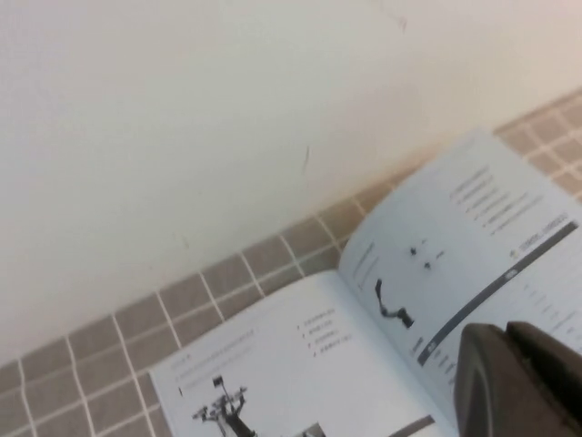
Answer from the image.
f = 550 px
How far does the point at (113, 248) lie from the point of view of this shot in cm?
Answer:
48.6cm
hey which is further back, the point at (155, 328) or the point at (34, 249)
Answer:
the point at (155, 328)
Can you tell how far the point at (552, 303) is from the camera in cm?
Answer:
46.0cm
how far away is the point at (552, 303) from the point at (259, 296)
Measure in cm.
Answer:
28.4cm
